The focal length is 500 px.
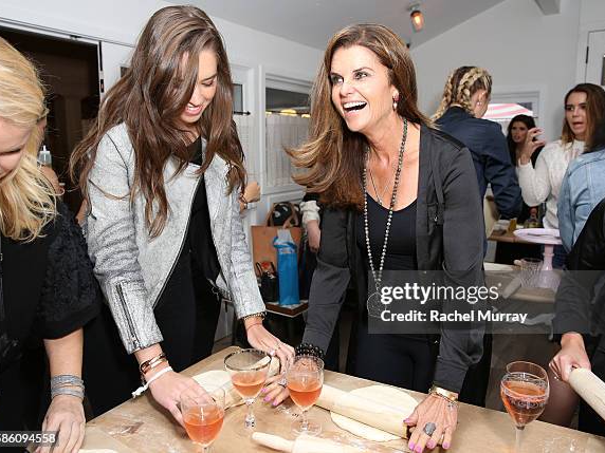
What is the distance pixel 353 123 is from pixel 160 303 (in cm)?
76

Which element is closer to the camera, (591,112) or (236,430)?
(236,430)

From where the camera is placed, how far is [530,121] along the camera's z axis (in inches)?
187

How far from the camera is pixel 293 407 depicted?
118 cm

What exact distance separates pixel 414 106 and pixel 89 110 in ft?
6.84

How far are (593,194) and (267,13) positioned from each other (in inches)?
103

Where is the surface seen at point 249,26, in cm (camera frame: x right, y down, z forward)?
(-40, -149, 373)

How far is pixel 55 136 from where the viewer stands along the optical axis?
2.70 m

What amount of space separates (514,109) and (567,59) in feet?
2.33

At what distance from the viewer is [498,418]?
109 cm

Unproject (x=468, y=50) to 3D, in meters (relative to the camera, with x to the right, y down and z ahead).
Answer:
(1.87, -1.99, 5.61)

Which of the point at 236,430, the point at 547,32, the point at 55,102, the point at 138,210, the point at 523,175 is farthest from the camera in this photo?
the point at 547,32

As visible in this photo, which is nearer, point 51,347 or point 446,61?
point 51,347

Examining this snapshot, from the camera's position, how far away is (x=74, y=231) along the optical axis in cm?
123

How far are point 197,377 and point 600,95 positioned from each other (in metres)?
2.93

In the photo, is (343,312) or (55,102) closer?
(55,102)

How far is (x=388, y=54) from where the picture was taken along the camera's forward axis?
51.6 inches

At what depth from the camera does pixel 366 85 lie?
4.32ft

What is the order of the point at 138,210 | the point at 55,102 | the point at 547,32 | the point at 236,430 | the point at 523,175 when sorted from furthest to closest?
the point at 547,32 > the point at 523,175 > the point at 55,102 > the point at 138,210 > the point at 236,430

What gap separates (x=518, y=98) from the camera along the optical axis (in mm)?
5500

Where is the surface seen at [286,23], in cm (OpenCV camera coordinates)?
(-13, -159, 390)

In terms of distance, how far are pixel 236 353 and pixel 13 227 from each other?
0.55 m

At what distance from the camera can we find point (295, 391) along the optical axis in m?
1.05
